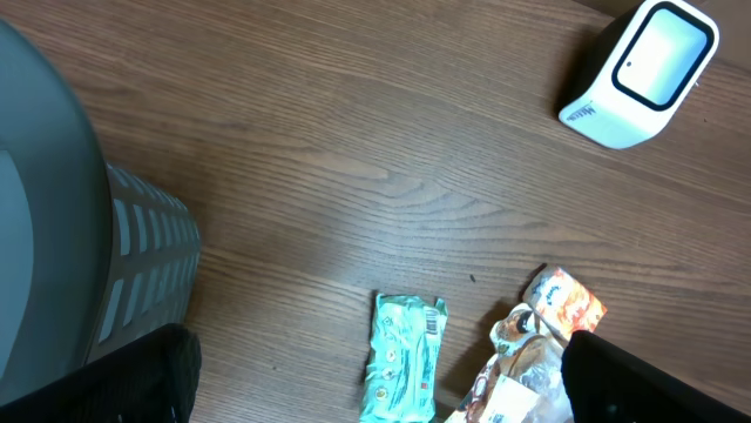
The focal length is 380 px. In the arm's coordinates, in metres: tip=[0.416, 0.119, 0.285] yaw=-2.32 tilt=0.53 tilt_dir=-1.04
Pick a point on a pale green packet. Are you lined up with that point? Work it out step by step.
Pale green packet: at (407, 321)
Spot straight below the gripper: (326, 261)
Error right in the image ≈ 0.077 m
Error up in the image ≈ -0.056 m
Image right, in the arm's axes = (cos(yaw), sin(yaw)) = (cos(-2.32), sin(-2.32)) = (-0.681, -0.732)
Image up, in the arm's axes = (-sin(yaw), cos(yaw)) = (0.732, -0.681)
Move = error right * image right + error up * image up = 0.077 * (-0.681, -0.732) + (-0.056) * (0.732, -0.681) = (-0.093, -0.018) m
New position = tip + move = (0.416, 0.119) + (-0.093, -0.018) = (0.323, 0.101) m
Distance to move = sqrt((-0.093)^2 + (-0.018)^2) = 0.095 m
Lined up (within 0.02 m)? 0.095 >= 0.02, so no
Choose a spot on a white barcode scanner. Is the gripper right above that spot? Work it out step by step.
White barcode scanner: at (653, 52)
Spot straight below the gripper: (326, 261)
Error right in the image ≈ 0.300 m
Error up in the image ≈ 0.203 m
Image right, in the arm's axes = (cos(yaw), sin(yaw)) = (cos(-2.32), sin(-2.32)) = (-0.681, -0.732)
Image up, in the arm's axes = (-sin(yaw), cos(yaw)) = (0.732, -0.681)
Move = error right * image right + error up * image up = 0.300 * (-0.681, -0.732) + 0.203 * (0.732, -0.681) = (-0.056, -0.358) m
New position = tip + move = (0.416, 0.119) + (-0.056, -0.358) = (0.360, -0.239) m
Distance to move = sqrt((-0.056)^2 + (-0.358)^2) = 0.362 m
Lined up (within 0.02 m)? 0.362 >= 0.02, so no
